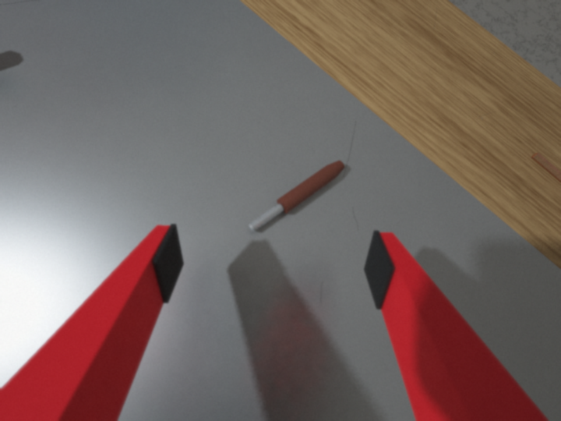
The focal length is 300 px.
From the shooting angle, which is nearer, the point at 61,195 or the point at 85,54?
the point at 61,195

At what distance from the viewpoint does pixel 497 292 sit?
147 millimetres

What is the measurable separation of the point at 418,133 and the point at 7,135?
0.20 metres

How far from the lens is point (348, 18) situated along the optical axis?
0.19 m

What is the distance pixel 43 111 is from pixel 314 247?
0.14 m

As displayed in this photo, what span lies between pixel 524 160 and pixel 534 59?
2.08m

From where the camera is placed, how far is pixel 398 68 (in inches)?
7.21

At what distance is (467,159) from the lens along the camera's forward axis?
171 mm

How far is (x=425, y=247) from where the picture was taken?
0.485ft

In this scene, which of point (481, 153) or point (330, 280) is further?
point (481, 153)

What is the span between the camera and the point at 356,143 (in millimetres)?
159

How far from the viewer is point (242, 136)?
0.15m

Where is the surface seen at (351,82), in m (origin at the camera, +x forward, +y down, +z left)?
(0.174, -0.075, -0.041)

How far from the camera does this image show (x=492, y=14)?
169.3 centimetres

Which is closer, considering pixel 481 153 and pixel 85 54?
pixel 85 54

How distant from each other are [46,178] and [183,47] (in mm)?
94

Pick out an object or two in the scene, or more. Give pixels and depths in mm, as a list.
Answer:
- plug (301, 192): 137 mm

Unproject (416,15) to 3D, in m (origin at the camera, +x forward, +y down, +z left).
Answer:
(0.200, -0.132, -0.092)
